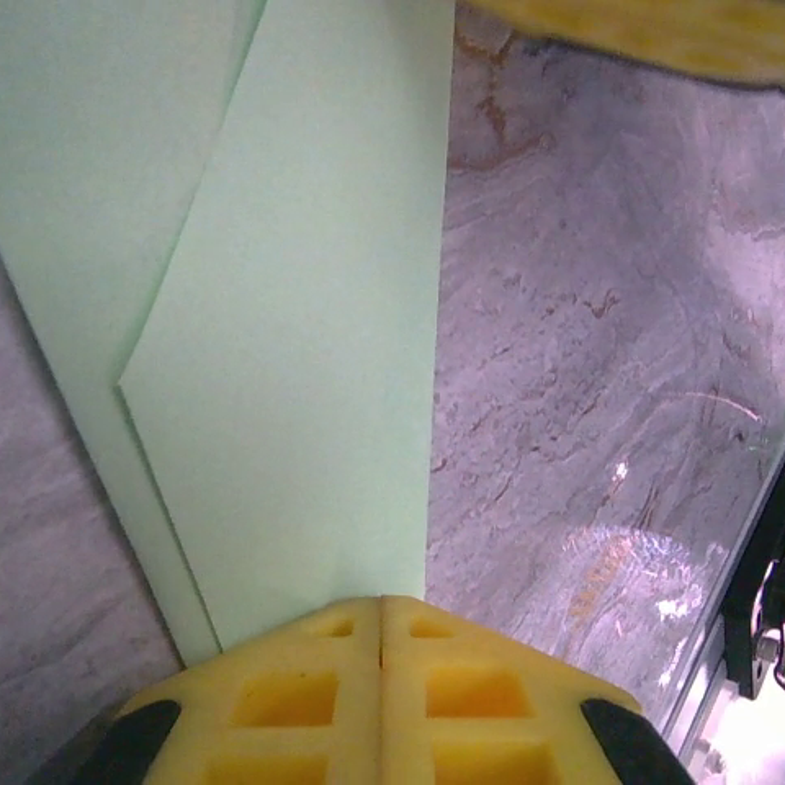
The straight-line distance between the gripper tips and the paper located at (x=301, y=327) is 5 centimetres.
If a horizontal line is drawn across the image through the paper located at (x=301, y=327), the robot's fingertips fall below it.
